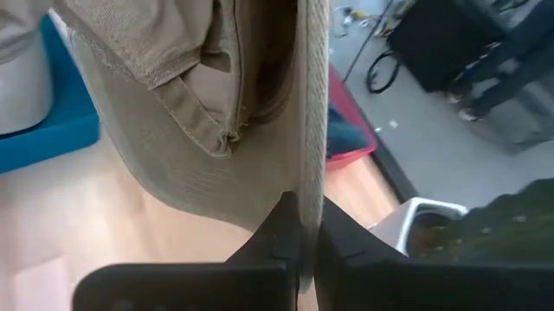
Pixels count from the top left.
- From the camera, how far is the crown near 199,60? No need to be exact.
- 160 mm
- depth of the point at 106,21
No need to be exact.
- 143 mm
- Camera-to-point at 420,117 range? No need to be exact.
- 2103 mm
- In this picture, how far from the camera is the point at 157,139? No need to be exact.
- 169 mm
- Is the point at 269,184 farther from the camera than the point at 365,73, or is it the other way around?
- the point at 365,73
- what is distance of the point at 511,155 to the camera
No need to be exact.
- 2226 mm
